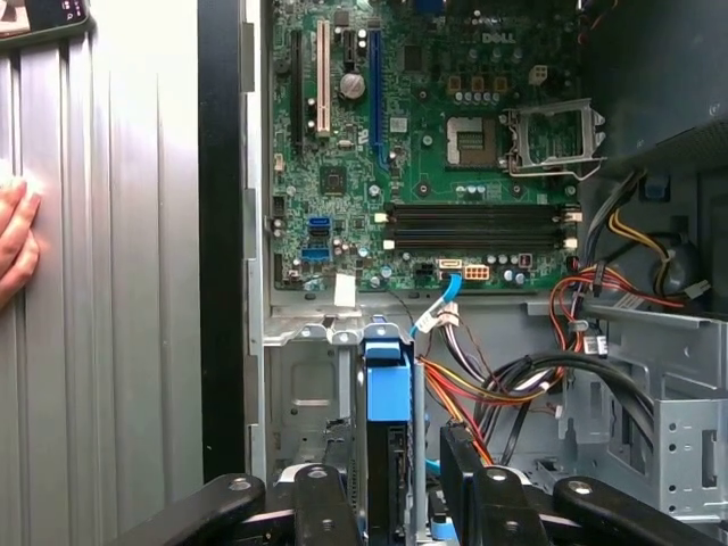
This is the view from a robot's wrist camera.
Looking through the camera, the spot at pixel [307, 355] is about 371 millimetres away.
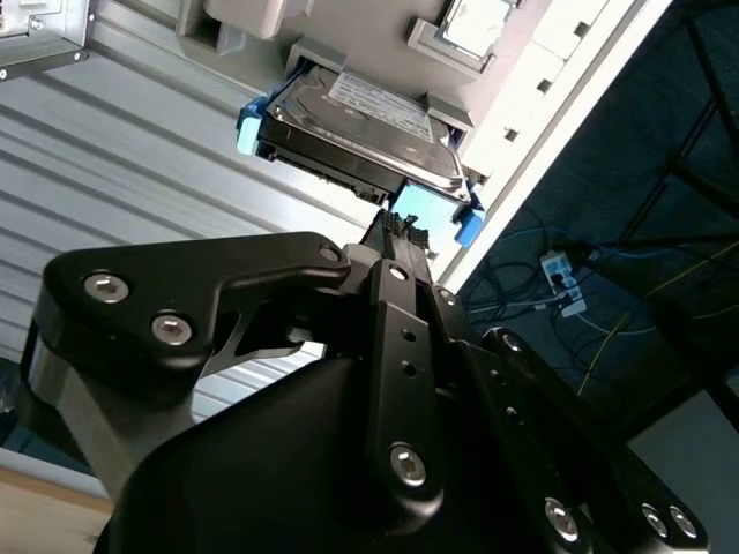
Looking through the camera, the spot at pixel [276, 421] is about 70 millimetres away.
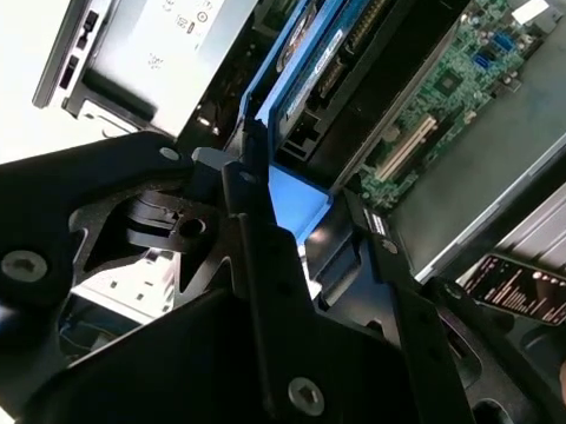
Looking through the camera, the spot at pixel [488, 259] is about 593 millimetres away.
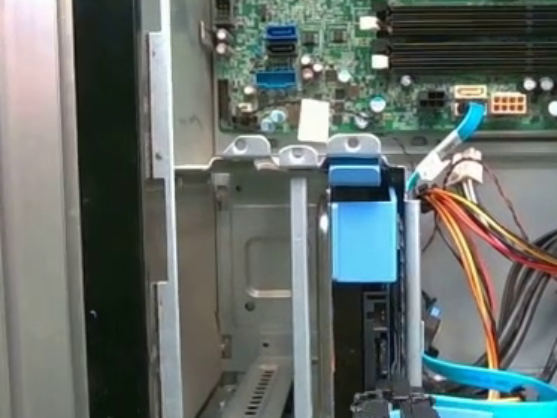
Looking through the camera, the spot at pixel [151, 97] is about 185 millimetres away.
